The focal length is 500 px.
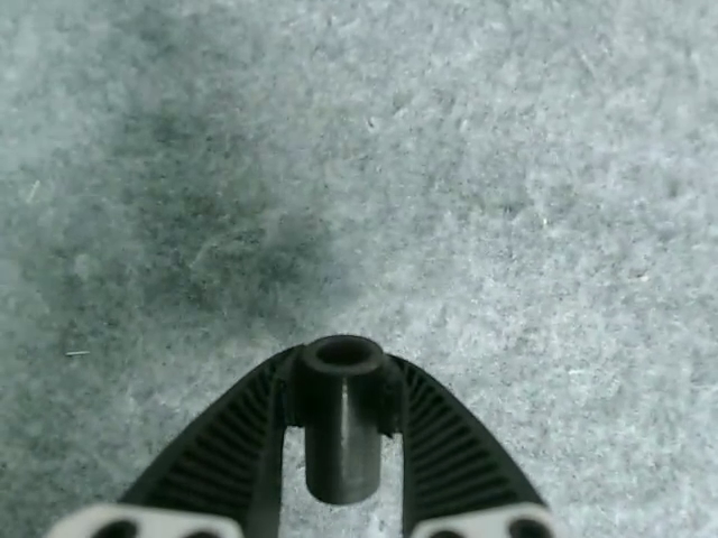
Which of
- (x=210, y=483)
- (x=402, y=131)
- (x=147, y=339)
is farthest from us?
(x=402, y=131)

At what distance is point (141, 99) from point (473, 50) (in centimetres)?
12.6

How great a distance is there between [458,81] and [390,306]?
0.09 m

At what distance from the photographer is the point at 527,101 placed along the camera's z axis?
197 millimetres

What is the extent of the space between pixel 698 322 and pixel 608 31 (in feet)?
0.39

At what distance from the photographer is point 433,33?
0.651 feet

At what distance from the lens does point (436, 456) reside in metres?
0.09

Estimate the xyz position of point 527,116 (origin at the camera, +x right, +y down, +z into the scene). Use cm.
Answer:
(6.0, -6.0, 19.6)

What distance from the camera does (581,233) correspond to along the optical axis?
190mm

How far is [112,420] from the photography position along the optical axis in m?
0.17

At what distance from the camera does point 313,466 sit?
116mm

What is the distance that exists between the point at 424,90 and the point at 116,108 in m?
0.11

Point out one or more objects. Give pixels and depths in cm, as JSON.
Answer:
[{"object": "black sleeve", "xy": [341, 430], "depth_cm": 10.9}]

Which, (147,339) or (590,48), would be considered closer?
(147,339)

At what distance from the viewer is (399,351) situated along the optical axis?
177 millimetres

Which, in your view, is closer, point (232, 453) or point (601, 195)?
point (232, 453)

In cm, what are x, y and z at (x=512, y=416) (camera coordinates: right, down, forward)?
(4.8, 5.1, 17.7)

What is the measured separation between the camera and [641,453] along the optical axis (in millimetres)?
179
